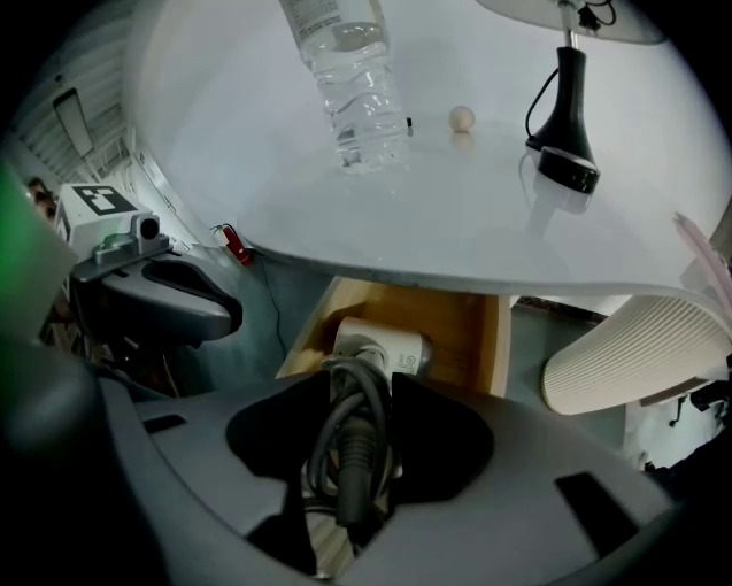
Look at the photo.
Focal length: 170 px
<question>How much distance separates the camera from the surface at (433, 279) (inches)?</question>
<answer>2.0 inches.</answer>
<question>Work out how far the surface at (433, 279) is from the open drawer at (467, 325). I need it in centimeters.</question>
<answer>24.7 centimeters.</answer>
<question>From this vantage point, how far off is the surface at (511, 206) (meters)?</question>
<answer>0.063 meters.</answer>
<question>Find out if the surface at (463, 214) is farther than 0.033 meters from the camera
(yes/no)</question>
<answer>Yes.</answer>
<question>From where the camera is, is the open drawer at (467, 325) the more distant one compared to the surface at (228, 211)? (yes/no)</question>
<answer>No.</answer>
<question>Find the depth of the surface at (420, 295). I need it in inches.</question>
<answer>11.9 inches.</answer>
